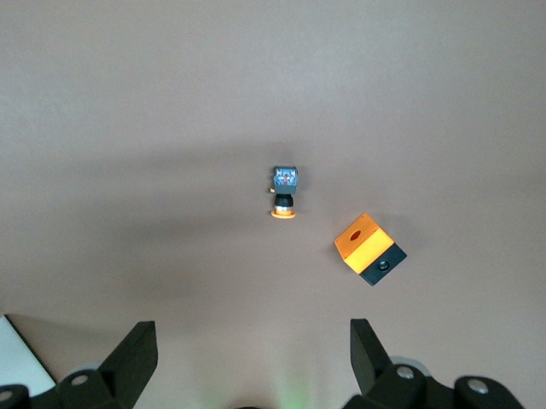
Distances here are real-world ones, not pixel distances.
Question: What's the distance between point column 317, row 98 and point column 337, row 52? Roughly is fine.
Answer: approx 0.07 metres

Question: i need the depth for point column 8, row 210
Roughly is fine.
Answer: 0.52 metres.

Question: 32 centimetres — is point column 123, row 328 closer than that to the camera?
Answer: nope

